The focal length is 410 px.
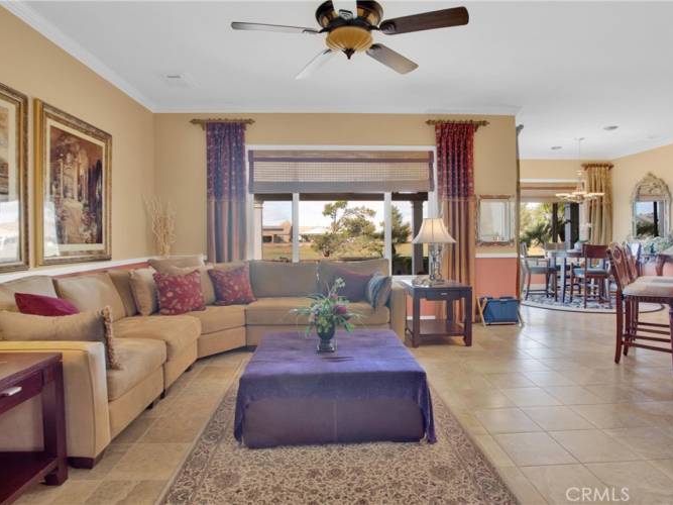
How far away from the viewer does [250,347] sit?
435cm

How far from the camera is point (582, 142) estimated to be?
7.40m

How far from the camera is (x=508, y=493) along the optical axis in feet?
6.00

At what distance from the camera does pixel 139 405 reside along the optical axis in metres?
2.60

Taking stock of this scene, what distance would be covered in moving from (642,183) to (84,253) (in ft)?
30.3

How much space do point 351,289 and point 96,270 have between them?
8.47 ft

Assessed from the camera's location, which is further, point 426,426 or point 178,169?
point 178,169

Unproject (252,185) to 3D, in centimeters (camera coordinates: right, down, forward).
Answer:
(-112, -91, 557)

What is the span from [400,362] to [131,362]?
1.61 m

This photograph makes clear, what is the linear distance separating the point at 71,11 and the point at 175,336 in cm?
263

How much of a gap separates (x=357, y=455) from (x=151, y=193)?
4.52 metres

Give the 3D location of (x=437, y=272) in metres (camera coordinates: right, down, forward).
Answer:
(1.21, 0.24, 4.84)

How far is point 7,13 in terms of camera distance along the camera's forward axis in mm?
3069

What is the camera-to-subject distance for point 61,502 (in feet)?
6.11

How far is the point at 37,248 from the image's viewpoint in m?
3.37

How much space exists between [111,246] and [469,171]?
4466 mm

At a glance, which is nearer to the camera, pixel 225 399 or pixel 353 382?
pixel 353 382

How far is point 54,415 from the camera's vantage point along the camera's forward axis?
2.01 meters

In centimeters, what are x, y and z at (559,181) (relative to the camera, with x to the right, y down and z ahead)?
(482, -153, 862)

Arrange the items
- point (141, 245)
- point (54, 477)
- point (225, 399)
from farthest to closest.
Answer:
point (141, 245) > point (225, 399) > point (54, 477)

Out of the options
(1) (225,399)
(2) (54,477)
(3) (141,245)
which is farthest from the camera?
(3) (141,245)

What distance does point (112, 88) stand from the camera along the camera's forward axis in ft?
14.8

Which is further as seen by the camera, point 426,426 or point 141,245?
point 141,245
